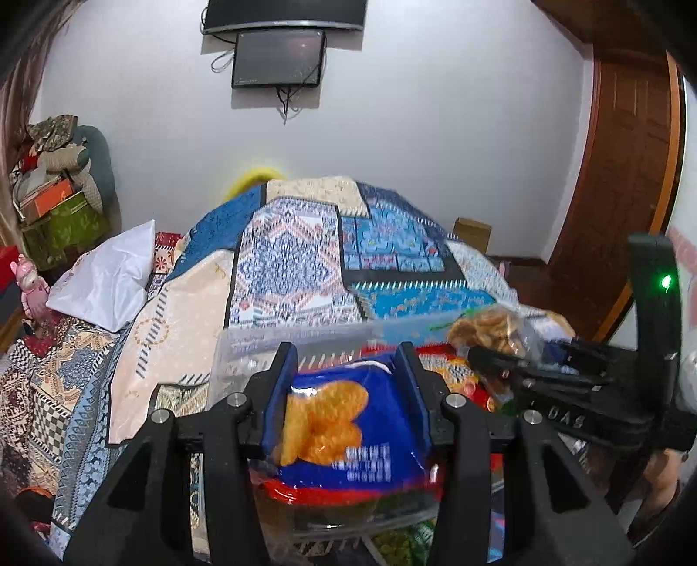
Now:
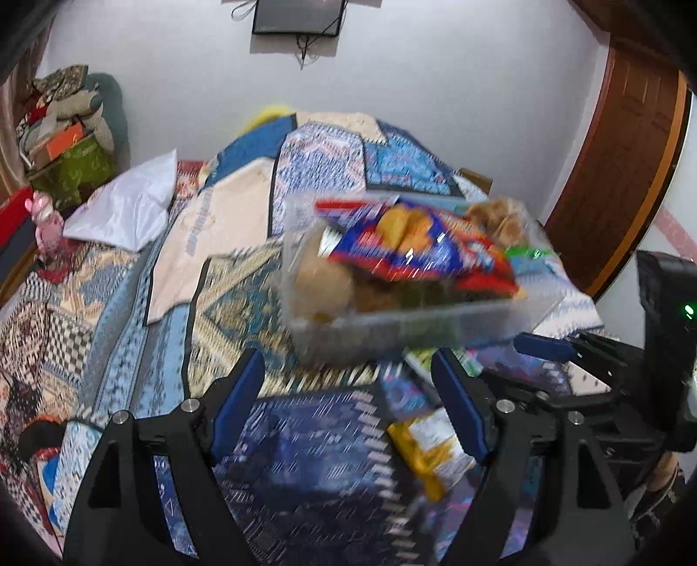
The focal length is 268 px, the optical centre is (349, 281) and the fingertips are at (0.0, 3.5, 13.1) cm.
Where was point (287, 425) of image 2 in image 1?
out of view
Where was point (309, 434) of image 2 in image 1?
out of view
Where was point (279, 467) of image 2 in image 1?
out of view
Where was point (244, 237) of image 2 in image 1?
[196, 357]
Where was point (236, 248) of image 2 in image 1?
[186, 375]
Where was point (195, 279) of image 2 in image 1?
[144, 411]
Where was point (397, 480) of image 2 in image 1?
out of view
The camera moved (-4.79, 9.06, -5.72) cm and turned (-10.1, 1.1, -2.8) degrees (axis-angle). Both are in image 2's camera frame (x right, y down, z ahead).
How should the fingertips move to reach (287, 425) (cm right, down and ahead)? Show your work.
In image 1: out of view, so can't triangulate
Depth ≈ 17.0 cm
Right of the camera ≈ -4.5 cm
Down from the camera ≈ 10.4 cm
From the fingertips = (right, down, depth) - fingertips = (-4.5, 10.4, 17.0) - (0.0, 3.5, 13.1) = (-4.5, 6.9, 3.9) cm
Would closing now pinch that exact spot? no
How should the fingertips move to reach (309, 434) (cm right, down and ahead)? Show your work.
In image 1: out of view, so can't triangulate
Depth ≈ 16.7 cm
Right of the camera ≈ -2.8 cm
Down from the camera ≈ 10.9 cm
From the fingertips = (right, down, depth) - fingertips = (-2.8, 10.9, 16.7) - (0.0, 3.5, 13.1) = (-2.8, 7.4, 3.6) cm
Would closing now pinch that exact spot? no
